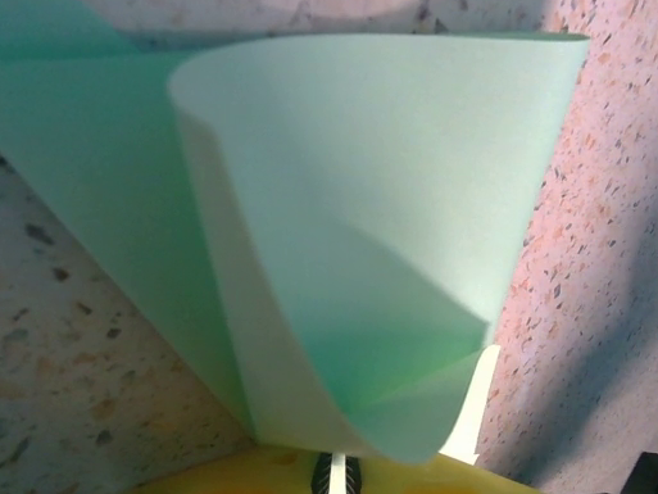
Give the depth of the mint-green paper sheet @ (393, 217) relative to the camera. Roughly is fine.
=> About 7 centimeters
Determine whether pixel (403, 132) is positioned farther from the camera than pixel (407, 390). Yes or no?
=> No
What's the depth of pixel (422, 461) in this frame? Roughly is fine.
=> About 7 centimeters
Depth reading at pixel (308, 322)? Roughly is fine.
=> About 7 centimeters
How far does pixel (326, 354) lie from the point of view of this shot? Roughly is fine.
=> About 8 centimeters
